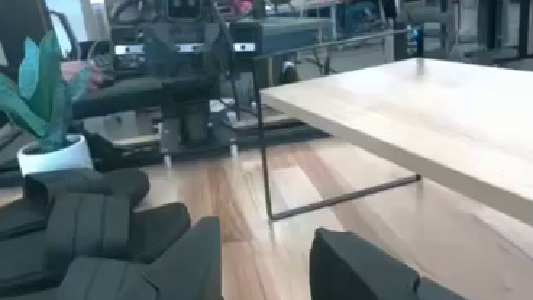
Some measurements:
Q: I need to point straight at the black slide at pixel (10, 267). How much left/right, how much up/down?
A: Just 212mm to the left and 203mm down.
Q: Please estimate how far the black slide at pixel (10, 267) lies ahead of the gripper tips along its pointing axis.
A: Looks like 282mm.
